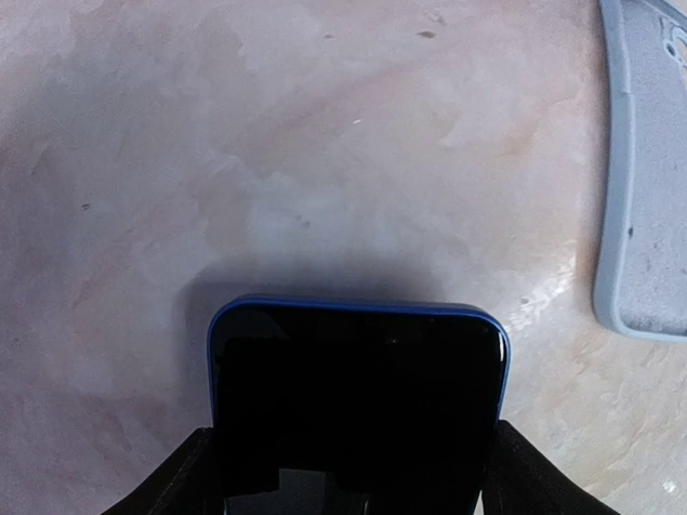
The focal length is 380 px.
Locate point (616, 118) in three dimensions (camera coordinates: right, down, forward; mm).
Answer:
(100, -51, 109)

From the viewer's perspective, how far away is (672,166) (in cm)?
11.1

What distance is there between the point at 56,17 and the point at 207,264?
11.5 cm

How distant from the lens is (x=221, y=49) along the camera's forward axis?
0.327ft

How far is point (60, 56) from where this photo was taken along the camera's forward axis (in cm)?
9.5

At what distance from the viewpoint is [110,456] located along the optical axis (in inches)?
3.97

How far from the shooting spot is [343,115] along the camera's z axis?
0.338 ft

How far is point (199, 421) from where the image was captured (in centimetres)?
10.3

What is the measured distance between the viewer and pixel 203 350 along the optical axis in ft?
0.336

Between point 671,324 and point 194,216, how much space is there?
17.8cm

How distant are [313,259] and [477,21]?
0.311 ft

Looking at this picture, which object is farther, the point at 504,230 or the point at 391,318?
the point at 504,230

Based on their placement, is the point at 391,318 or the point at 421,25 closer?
the point at 391,318

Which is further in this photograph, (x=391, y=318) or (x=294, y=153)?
(x=294, y=153)

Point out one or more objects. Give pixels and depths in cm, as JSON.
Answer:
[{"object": "phone", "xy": [355, 398], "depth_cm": 8.3}]

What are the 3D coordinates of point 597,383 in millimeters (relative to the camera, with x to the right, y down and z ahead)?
(92, 46, 112)

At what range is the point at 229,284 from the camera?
10.2 cm

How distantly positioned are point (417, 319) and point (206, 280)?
0.058 meters
